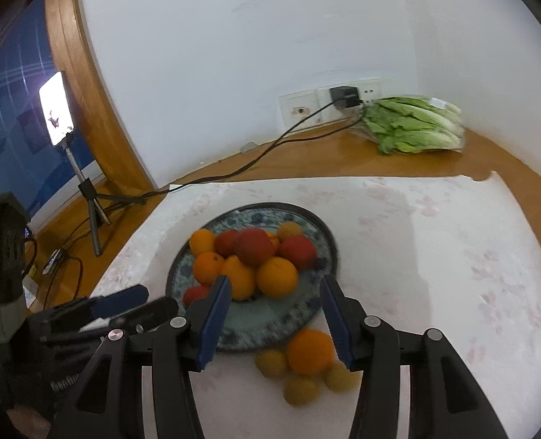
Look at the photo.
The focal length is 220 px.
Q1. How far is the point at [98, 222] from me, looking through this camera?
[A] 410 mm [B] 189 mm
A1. [A]

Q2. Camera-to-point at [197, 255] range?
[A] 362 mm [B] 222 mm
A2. [B]

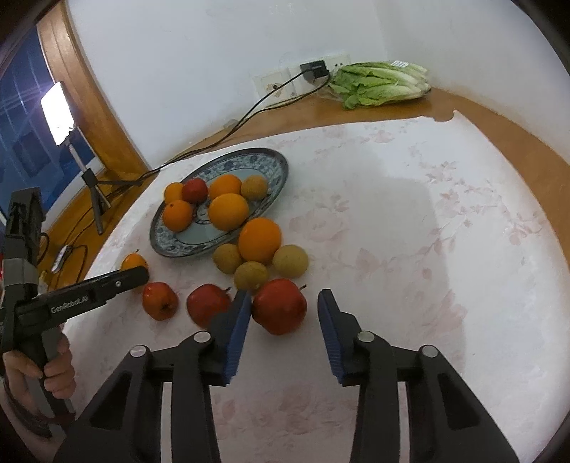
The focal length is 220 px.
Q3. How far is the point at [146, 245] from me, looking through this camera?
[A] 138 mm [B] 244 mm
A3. [B]

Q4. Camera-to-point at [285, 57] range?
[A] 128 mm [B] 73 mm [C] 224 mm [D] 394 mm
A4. [D]

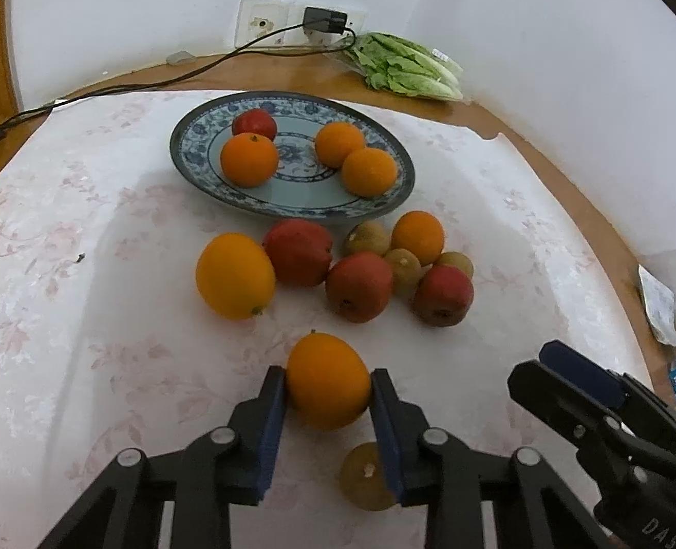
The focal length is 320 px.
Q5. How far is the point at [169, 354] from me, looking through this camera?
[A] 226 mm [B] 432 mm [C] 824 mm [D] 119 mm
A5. [D]

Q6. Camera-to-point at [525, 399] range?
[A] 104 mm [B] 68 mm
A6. [A]

